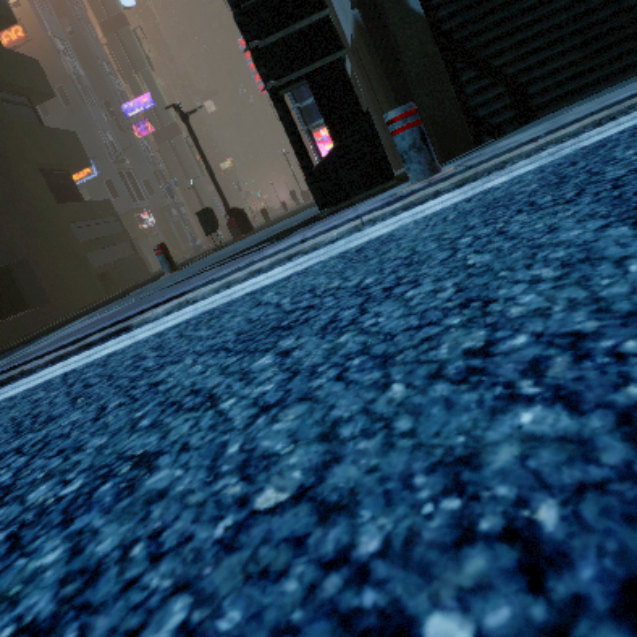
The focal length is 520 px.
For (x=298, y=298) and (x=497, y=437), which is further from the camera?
(x=298, y=298)

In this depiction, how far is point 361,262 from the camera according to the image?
189 centimetres

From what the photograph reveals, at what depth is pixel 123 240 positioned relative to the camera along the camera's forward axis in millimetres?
21494

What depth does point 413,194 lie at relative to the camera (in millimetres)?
3416

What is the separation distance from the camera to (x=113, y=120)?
36702mm

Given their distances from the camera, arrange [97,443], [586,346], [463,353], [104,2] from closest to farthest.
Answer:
[586,346]
[463,353]
[97,443]
[104,2]

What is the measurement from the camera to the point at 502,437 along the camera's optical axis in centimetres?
52

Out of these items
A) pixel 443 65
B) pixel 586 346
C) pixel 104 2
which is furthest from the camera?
pixel 104 2

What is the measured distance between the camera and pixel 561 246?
101 centimetres

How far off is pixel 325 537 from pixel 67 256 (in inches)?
742

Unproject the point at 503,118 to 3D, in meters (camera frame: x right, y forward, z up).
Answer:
(2.01, 5.35, 2.17)

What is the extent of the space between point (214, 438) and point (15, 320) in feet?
50.0

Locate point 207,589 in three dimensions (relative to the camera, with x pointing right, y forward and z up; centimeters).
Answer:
(-10, 52, -25)

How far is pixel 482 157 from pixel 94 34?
4325 cm

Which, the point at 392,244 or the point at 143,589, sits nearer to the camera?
the point at 143,589

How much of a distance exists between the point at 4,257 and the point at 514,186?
1563cm

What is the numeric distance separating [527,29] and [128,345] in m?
5.10

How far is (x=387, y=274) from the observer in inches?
59.1

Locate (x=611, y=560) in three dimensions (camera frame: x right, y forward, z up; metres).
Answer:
(0.19, 0.35, -0.16)

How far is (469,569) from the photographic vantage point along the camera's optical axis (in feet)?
1.29

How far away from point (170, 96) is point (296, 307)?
70.8m

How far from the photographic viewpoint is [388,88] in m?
7.67

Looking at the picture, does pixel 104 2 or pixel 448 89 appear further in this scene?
pixel 104 2
